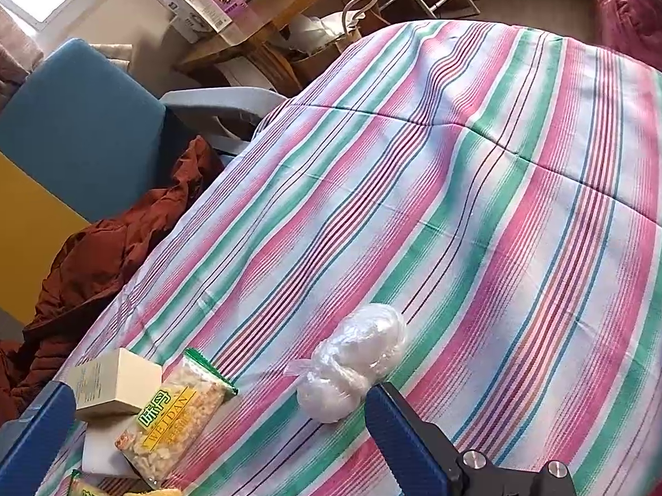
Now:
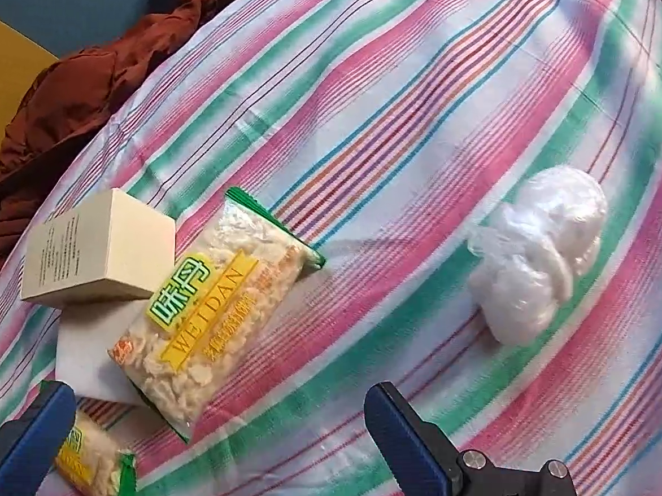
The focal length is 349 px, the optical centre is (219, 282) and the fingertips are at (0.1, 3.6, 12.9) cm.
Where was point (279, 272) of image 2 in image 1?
[207, 397]
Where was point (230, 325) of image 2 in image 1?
[179, 426]
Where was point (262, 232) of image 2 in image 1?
[200, 375]
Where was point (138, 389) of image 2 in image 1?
[131, 464]
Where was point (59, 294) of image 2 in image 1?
[87, 410]
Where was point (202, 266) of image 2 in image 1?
[167, 394]
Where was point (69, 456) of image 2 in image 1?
out of view
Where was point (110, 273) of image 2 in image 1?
[118, 398]
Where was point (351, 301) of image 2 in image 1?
[252, 410]
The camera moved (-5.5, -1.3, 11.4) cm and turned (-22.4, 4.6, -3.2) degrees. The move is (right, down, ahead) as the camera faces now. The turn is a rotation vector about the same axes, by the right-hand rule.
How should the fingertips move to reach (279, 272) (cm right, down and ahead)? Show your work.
Match in image 1: (207, 397)
Lens distortion: small
Without the rotation = (207, 397) rotated by (22.4, -4.6, 3.2) degrees = (177, 255)
Disparity in x = 177 - 279 = -102 px
Pixels from centre = 177 - 219 = -42 px
Depth = (focal length * move right - pixels from centre * move ahead) / disparity = (349 * (-5.5) - (-42) * 11.4) / (-102) = (-1919.5 - (-478.8)) / (-102) = -1440.7 / (-102) = 14.1 cm
Right of the camera = (x - centre x) * depth / focal length = (279 - 219) * 14.1 / 349 = 2.4 cm
Down from the camera = (y - centre y) * depth / focal length = (272 - 282) * 14.1 / 349 = -0.4 cm
Offset = (right, down, depth) - fingertips = (2.4, -0.4, 14.1) - (0.1, 3.6, 12.9) = (2.3, -4.0, 1.2) cm
Is that point where the fingertips would close? no
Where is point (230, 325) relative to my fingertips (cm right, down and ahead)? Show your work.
Match in image 1: (179, 426)
Lens distortion: small
Without the rotation = (179, 426) rotated by (22.4, -4.6, 3.2) degrees = (150, 280)
Disparity in x = 150 - 230 = -80 px
Pixels from centre = 150 - 219 = -69 px
Depth = (focal length * move right - pixels from centre * move ahead) / disparity = (349 * (-5.5) - (-69) * 11.4) / (-80) = (-1919.5 - (-786.6)) / (-80) = -1132.9 / (-80) = 14.2 cm
Right of the camera = (x - centre x) * depth / focal length = (230 - 219) * 14.2 / 349 = 0.4 cm
Down from the camera = (y - centre y) * depth / focal length = (325 - 282) * 14.2 / 349 = 1.7 cm
Offset = (right, down, depth) - fingertips = (0.4, 1.7, 14.2) - (0.1, 3.6, 12.9) = (0.3, -1.9, 1.3) cm
Is that point where the fingertips would close? no
